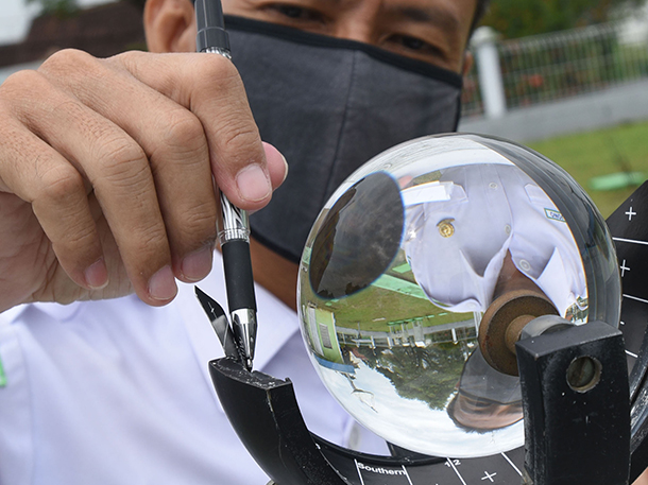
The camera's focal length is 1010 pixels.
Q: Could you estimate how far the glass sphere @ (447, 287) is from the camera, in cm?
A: about 30.8 centimetres
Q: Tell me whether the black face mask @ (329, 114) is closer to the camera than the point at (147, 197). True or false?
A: false
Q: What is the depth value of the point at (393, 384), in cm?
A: about 31.8 centimetres
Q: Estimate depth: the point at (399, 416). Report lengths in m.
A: about 0.324 metres
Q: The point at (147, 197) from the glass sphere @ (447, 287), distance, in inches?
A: about 4.8 inches
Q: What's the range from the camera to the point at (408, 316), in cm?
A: about 31.0 centimetres
